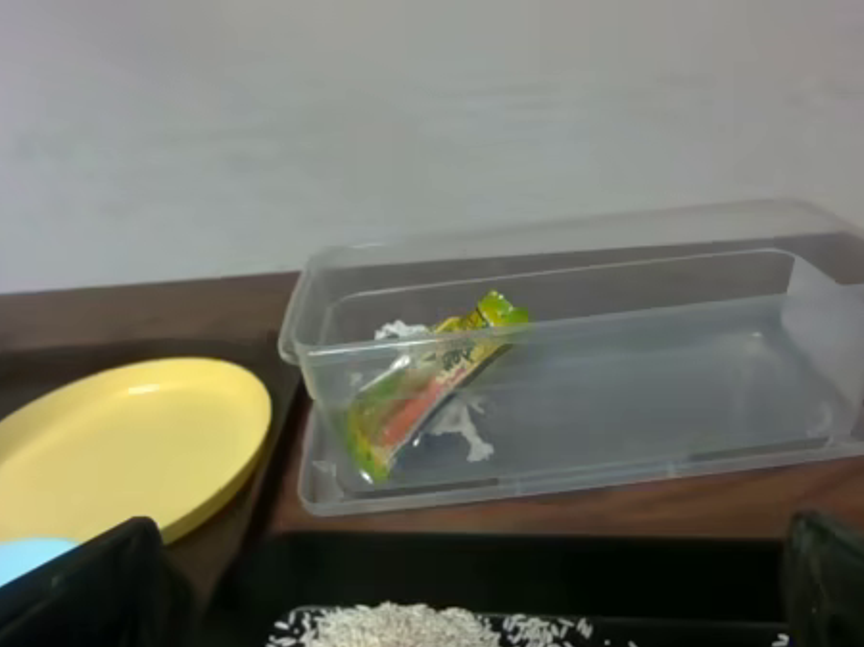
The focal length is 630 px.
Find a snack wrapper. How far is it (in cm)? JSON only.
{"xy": [400, 400], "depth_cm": 33.4}
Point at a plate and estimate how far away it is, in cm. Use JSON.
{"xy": [135, 442], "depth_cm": 39.8}
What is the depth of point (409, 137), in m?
0.56
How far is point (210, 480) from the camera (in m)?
0.35
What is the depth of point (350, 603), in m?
0.28
